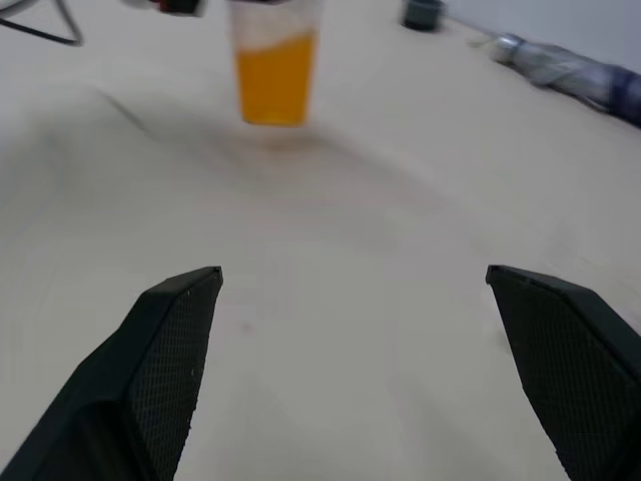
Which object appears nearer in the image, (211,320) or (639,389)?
(639,389)

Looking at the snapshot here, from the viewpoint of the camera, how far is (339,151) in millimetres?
346

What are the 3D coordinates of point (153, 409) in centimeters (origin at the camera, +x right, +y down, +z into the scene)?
(-2.6, 2.7, 6.3)

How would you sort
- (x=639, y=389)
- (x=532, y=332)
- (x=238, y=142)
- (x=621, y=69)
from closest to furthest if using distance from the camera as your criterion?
(x=639, y=389) → (x=532, y=332) → (x=238, y=142) → (x=621, y=69)

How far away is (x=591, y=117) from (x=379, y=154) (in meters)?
0.29

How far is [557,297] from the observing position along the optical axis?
2.95 inches

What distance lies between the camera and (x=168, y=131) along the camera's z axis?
340mm

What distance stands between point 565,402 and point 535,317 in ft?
0.06

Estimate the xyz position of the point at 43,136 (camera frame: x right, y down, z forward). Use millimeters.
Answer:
(-222, -85, 319)

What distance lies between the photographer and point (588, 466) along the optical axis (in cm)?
6.6

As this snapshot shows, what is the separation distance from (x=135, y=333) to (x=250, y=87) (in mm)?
272

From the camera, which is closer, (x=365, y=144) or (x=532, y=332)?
(x=532, y=332)

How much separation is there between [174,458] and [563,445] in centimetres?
7.1

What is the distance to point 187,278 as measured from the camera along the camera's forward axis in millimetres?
89

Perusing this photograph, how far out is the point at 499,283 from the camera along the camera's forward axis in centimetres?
9.7

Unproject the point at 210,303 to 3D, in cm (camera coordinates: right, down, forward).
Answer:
(-2.5, 1.5, 9.6)

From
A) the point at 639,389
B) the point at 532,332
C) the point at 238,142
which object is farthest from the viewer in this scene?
the point at 238,142

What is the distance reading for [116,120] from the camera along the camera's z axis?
0.34 m

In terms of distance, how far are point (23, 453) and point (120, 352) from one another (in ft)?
0.06

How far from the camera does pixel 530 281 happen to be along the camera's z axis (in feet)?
0.28

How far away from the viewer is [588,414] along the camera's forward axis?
66mm

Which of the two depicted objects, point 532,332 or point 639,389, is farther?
point 532,332

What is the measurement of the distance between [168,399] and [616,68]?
57.4 cm
